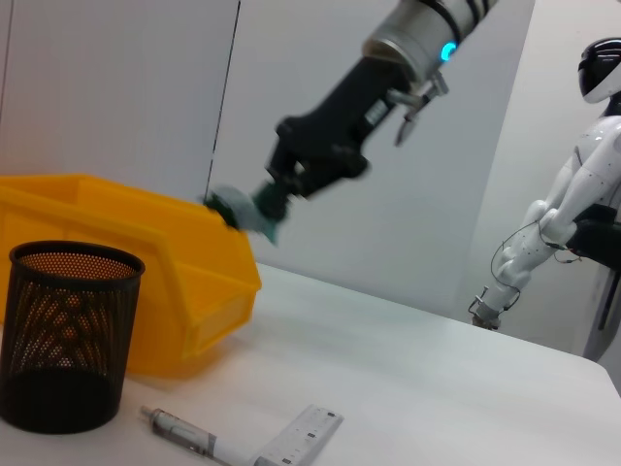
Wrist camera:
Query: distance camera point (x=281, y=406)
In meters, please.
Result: 0.466 meters from the camera.
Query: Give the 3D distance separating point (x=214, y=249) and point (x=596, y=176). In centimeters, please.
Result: Roughly 164.7 centimeters in a straight line.
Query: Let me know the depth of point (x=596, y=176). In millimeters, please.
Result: It's roughly 1860 millimeters from the lens.
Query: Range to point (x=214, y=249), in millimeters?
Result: Point (x=214, y=249) sits about 562 millimeters away.
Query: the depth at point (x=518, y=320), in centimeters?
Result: That's 254.8 centimeters.
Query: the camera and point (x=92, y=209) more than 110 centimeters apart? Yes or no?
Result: no
